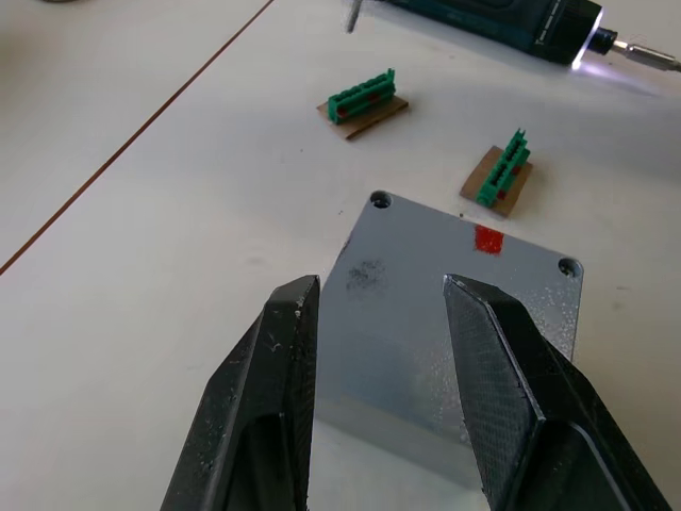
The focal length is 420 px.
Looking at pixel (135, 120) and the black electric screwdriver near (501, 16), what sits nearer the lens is pixel (135, 120).
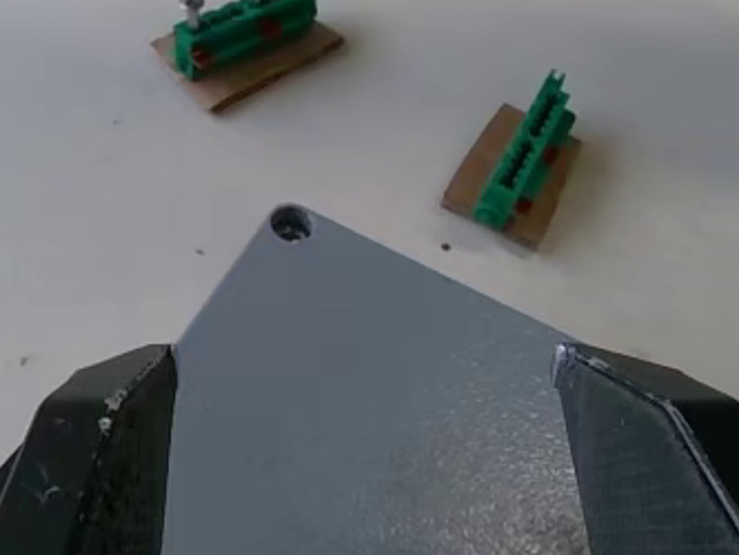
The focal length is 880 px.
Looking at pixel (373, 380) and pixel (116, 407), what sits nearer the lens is pixel (116, 407).
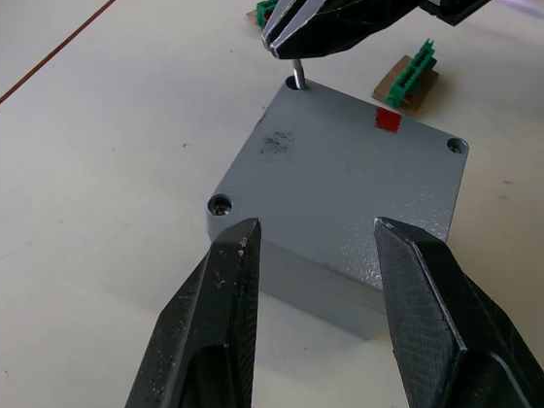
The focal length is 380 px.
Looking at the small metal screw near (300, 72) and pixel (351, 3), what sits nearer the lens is pixel (351, 3).
